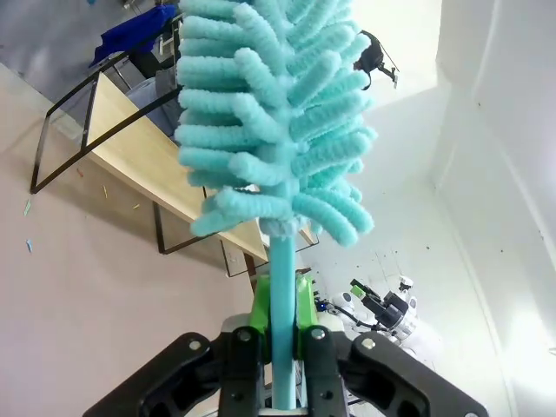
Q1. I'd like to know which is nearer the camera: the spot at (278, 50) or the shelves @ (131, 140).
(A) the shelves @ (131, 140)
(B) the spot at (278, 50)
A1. (B) the spot at (278, 50)

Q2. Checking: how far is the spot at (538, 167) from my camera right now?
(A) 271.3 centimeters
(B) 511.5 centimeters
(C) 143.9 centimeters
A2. (C) 143.9 centimeters

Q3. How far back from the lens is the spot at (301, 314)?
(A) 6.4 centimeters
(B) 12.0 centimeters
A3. (B) 12.0 centimeters

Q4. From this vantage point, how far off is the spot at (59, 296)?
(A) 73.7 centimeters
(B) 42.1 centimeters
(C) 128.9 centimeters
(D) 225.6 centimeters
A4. (B) 42.1 centimeters

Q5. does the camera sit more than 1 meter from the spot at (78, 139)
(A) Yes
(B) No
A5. (B) No

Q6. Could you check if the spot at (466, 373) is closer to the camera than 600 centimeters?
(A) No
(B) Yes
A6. (B) Yes

